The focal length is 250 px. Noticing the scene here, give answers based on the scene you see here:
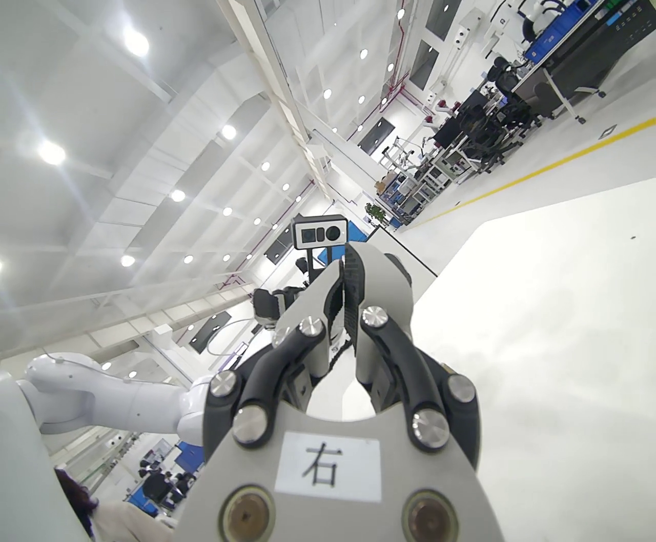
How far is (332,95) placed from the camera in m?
5.847

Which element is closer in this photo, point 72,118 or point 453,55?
point 72,118

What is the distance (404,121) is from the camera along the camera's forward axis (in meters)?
6.565

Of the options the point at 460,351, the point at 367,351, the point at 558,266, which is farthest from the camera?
the point at 460,351

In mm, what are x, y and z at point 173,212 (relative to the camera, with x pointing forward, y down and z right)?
(4556, -871, -2962)

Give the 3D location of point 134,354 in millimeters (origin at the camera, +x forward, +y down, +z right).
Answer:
(5073, 2107, -4257)

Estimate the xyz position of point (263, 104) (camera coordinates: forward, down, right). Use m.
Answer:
(4.828, -3.076, -1.318)

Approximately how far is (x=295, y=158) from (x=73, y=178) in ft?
15.048

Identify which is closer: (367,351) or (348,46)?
(367,351)

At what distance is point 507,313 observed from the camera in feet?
1.121

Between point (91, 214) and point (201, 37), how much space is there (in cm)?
295.7

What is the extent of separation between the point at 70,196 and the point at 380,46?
6736 millimetres

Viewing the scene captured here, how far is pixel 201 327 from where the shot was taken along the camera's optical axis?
6508mm

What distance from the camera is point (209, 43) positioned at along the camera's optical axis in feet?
10.931

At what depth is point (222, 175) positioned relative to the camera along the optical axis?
4995 millimetres

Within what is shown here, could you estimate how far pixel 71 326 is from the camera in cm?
404.5

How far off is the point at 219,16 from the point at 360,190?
4438mm

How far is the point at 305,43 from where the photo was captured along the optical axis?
415.9cm

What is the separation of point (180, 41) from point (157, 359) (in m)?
5.964

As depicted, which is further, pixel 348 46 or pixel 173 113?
pixel 348 46

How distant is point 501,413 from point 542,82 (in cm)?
412.9

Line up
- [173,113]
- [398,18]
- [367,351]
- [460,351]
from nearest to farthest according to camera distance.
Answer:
[367,351], [460,351], [173,113], [398,18]

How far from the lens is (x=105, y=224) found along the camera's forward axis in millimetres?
3500
